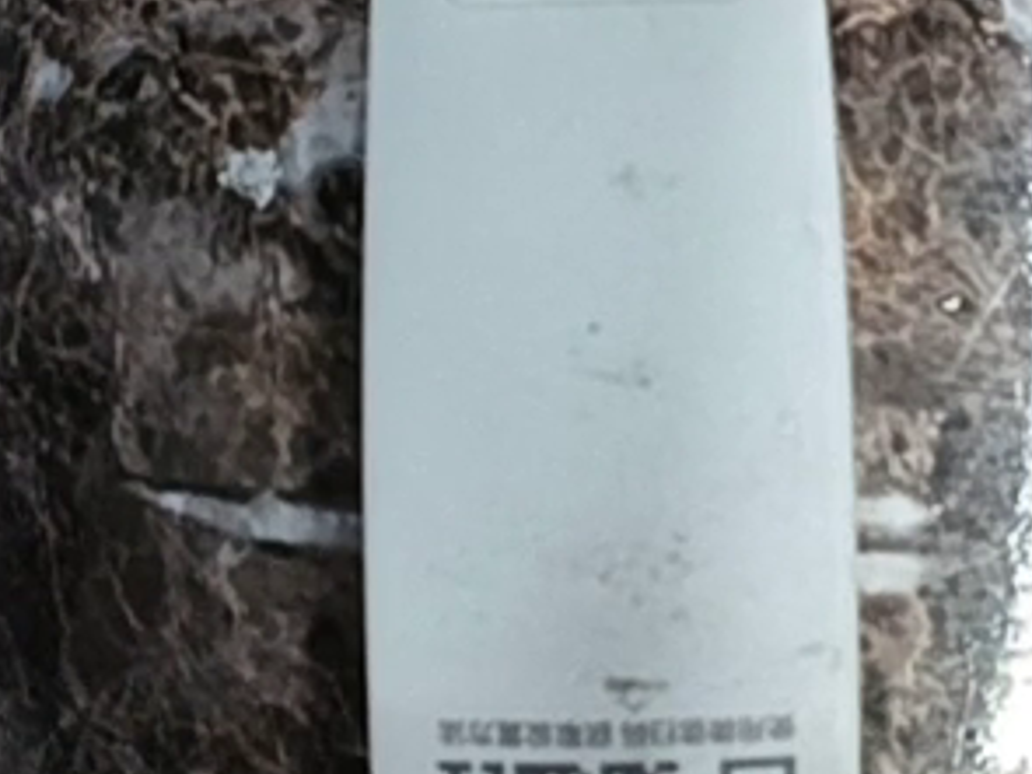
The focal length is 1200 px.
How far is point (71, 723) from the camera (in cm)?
9.8
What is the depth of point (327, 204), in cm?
10.8
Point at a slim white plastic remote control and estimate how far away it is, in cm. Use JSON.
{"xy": [610, 488], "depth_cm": 8.1}
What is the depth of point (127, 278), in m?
0.107
